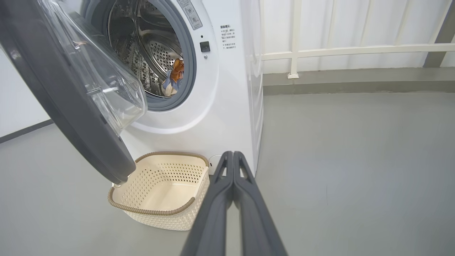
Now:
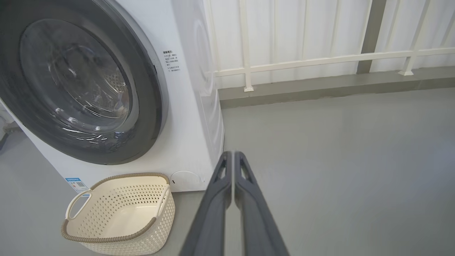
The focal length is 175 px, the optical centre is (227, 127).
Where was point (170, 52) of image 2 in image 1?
[228, 27]
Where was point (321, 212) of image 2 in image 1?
[371, 221]
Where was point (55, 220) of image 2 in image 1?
[101, 185]
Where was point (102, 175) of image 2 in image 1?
[146, 150]
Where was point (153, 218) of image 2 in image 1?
[192, 198]
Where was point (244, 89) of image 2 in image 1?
[288, 76]
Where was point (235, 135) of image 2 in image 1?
[274, 124]
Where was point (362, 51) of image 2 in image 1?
[436, 40]
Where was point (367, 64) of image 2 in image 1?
[438, 56]
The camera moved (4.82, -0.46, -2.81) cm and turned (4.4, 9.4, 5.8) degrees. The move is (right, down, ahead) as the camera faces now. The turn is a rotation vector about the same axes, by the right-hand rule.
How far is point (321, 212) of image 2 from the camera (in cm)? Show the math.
Same point in image 1: (371, 221)
Lens distortion: too large to triangulate
Depth ≈ 51.9 cm
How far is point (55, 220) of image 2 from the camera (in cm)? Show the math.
Same point in image 1: (101, 185)
Lens distortion: too large to triangulate
Depth ≈ 61.8 cm
